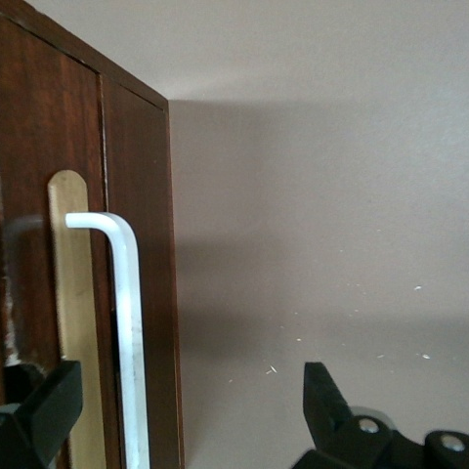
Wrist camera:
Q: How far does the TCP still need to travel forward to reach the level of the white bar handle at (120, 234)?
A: 0.015 m
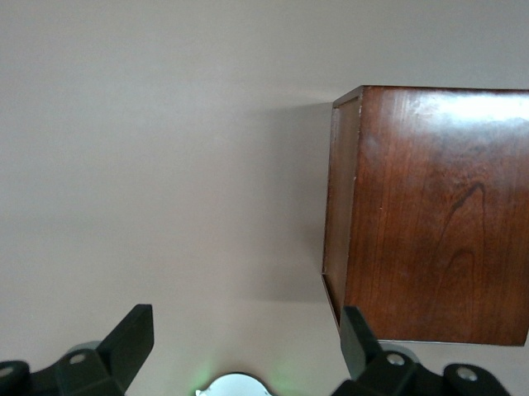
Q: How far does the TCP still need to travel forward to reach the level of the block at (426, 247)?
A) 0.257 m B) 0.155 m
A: A
